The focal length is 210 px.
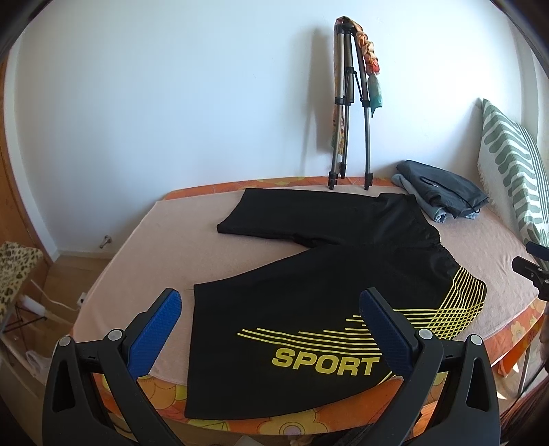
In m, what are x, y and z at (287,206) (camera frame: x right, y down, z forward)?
(0.037, -0.048, 0.473)

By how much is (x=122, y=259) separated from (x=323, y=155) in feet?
2.027

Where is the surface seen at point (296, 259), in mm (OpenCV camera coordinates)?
(39, 49, 317)

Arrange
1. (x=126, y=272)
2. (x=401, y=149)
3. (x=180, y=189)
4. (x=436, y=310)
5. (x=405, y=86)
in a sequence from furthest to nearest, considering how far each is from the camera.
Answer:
(x=180, y=189), (x=401, y=149), (x=405, y=86), (x=126, y=272), (x=436, y=310)

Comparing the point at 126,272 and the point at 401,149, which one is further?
the point at 401,149

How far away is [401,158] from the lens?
0.593 meters

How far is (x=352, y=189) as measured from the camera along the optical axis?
554 mm

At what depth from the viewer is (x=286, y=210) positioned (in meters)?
0.460

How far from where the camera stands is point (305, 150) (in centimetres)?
60.8

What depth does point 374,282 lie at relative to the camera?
0.275 m

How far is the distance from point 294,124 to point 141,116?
50.1cm

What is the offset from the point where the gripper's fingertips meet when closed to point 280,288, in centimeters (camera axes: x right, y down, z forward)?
(1.4, 5.1, 15.5)

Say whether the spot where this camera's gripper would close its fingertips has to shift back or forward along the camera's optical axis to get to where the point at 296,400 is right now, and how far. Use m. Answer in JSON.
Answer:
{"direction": "forward", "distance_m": 0.030}

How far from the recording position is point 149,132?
56.4 centimetres

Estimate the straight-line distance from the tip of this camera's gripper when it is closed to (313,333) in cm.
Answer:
14.3

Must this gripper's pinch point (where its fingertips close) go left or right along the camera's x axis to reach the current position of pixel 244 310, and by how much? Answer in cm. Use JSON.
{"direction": "left", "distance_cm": 3.4}

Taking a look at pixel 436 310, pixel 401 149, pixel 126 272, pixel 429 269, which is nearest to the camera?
pixel 436 310

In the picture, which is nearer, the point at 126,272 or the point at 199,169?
the point at 126,272

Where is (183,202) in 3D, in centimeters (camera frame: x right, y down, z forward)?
(-25.6, -7.3, 58.0)

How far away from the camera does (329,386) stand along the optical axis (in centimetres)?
16.9

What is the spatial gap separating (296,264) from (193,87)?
56.4 cm

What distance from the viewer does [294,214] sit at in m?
0.435

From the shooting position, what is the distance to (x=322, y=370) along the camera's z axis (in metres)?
0.186

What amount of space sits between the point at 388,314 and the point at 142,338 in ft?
0.339

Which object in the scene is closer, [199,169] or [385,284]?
[385,284]

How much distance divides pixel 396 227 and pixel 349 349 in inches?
11.01

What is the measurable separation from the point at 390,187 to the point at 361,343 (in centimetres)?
51.5
